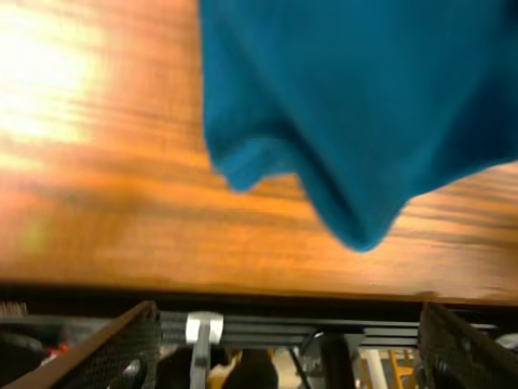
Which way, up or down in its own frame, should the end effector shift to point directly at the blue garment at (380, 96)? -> Up
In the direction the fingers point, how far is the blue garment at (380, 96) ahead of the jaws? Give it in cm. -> About 7.8 cm
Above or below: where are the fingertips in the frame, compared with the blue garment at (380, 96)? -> Below
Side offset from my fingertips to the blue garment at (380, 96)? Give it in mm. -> Right 37 mm
